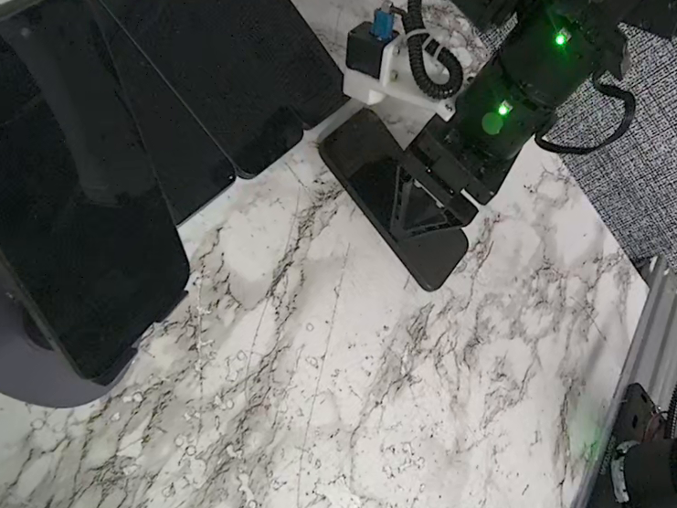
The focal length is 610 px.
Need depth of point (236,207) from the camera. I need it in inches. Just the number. 17
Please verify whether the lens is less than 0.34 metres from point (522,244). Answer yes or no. No
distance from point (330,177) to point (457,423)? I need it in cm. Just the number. 21
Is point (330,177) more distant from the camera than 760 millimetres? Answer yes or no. No
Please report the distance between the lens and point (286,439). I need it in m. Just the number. 0.40
